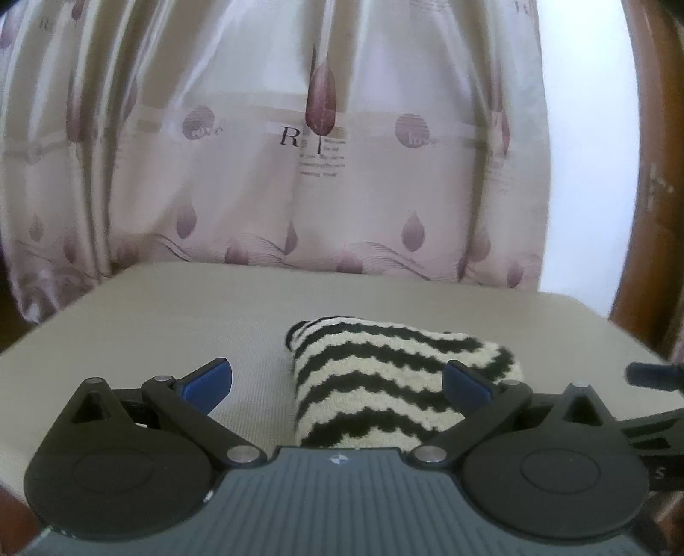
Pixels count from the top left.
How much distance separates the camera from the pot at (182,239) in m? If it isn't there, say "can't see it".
can't see it
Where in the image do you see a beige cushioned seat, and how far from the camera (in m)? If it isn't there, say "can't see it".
(162,324), 0.405 m
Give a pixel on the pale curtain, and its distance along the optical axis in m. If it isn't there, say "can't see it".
(273,149), 0.612 m
